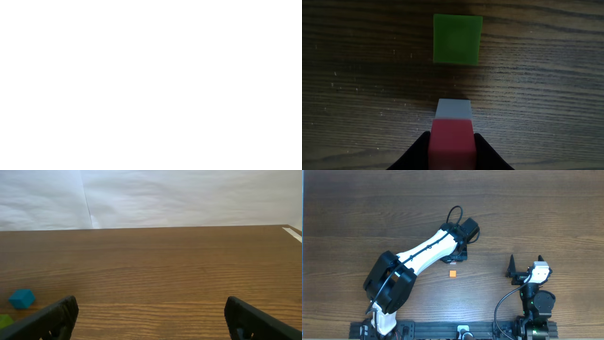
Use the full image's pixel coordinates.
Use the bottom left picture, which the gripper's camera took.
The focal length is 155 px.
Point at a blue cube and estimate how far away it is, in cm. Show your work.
Position in the image: (22, 298)
Edge pixels: (15, 291), (30, 306)
Size in pixels = sqrt((30 - 15)^2 + (306 - 291)^2) = 21 px
Real size: about 4.1 cm
Distance = focal length * real size / size in pixels = 155 * 4.1 / 21 = 30.3 cm
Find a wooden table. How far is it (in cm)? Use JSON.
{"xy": [179, 264], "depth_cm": 41.8}
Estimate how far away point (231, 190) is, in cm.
55.6
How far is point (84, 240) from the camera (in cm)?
54.6
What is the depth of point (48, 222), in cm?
61.7
